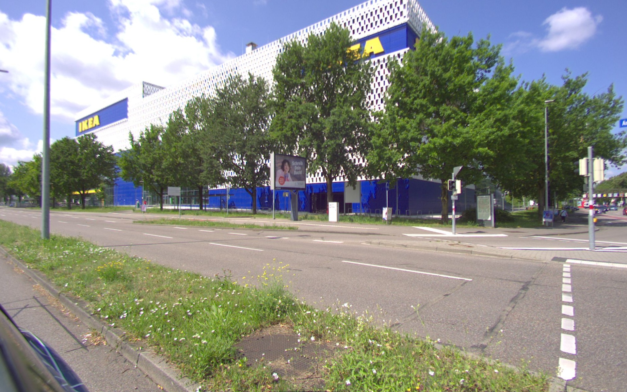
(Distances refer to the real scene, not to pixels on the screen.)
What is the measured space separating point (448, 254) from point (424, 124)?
15830mm

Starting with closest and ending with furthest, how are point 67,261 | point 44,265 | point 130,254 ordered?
point 44,265, point 67,261, point 130,254

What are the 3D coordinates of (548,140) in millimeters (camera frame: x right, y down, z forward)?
(20863, -4611, 28344)

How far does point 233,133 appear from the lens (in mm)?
35984

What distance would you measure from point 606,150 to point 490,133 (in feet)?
41.6

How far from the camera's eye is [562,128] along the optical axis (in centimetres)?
3020

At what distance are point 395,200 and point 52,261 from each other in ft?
128

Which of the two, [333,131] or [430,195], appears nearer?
[333,131]

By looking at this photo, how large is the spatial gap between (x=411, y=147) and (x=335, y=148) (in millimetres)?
6766

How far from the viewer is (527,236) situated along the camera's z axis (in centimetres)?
1875

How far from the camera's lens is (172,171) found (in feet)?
148

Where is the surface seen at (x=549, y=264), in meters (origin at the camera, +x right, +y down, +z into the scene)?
(5.79, 1.62, 7.83)

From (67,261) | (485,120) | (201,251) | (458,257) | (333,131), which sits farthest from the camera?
(333,131)

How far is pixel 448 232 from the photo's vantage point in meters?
20.2

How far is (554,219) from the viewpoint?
86.2ft

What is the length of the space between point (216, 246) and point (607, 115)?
36.2 m

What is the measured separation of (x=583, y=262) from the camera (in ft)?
26.2

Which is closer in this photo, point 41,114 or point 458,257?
point 458,257

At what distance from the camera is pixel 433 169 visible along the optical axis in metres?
25.2

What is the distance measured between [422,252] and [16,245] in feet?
43.8

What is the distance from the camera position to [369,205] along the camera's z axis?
44.8 metres

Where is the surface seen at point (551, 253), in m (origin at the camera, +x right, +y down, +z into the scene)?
(7.67, 1.78, 10.29)
